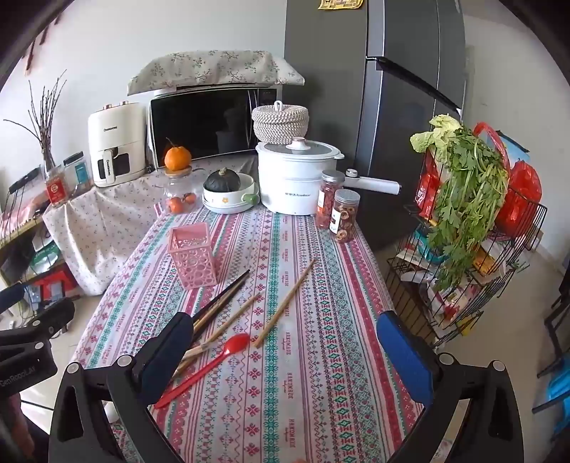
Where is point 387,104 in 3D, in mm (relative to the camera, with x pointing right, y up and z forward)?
(322, 465, 530)

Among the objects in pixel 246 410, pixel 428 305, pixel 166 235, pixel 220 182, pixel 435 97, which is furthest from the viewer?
pixel 435 97

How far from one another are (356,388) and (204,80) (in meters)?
0.838

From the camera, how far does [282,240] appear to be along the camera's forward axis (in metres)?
0.524

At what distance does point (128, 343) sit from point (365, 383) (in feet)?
1.256

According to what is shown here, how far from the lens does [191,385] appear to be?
0.245 metres

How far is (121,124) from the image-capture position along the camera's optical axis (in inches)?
19.18

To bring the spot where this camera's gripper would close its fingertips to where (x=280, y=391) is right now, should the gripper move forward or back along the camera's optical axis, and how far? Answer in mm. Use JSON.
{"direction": "forward", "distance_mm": 122}

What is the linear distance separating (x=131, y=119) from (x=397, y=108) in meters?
0.904

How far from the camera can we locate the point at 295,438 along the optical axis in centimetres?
19.5

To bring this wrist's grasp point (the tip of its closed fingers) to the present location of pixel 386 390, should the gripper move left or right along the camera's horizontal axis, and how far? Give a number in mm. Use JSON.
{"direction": "right", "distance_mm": 140}

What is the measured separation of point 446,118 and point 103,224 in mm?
1067

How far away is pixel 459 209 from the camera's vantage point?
0.875ft

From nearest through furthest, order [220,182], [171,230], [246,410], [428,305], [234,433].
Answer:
[234,433], [246,410], [171,230], [428,305], [220,182]

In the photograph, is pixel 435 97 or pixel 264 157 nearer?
pixel 264 157

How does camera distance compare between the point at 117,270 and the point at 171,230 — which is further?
the point at 117,270

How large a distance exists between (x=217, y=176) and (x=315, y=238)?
12.67 inches

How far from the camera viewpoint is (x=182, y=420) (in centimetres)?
19.9

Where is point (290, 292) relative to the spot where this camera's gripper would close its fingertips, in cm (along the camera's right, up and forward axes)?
(0.6, -3.9, 26.8)

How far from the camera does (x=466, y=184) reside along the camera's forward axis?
233 millimetres

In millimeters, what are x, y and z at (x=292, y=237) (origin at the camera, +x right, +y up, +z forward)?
(14, 32, 537)

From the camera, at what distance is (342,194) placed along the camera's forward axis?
469 mm

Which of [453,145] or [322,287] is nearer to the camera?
[453,145]

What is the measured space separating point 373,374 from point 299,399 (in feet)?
0.371

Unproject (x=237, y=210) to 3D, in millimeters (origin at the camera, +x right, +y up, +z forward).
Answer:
(-137, 113, 596)

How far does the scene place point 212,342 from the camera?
308mm

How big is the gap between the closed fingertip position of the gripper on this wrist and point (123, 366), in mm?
96
